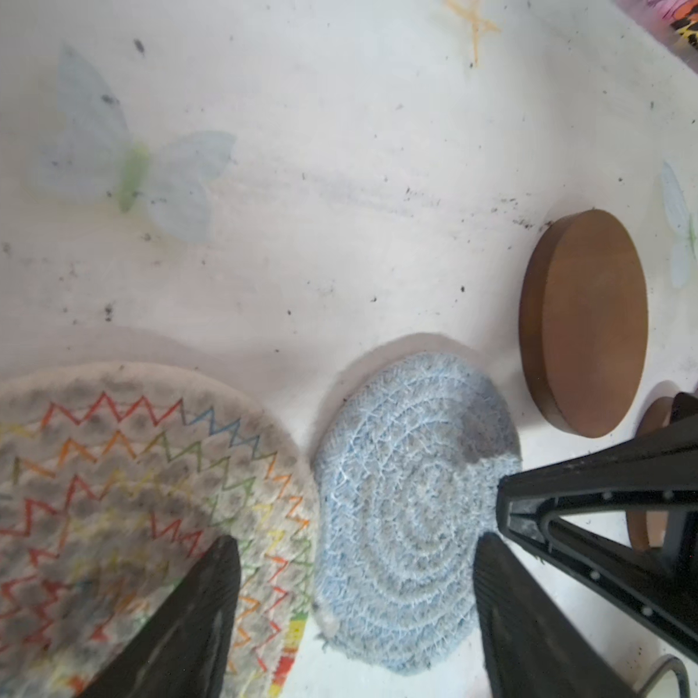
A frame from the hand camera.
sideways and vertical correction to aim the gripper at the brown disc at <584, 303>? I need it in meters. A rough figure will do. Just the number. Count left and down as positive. -0.11, -0.01
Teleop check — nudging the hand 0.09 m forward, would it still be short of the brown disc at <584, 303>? Yes
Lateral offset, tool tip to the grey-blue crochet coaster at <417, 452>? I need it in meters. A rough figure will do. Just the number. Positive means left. -0.02
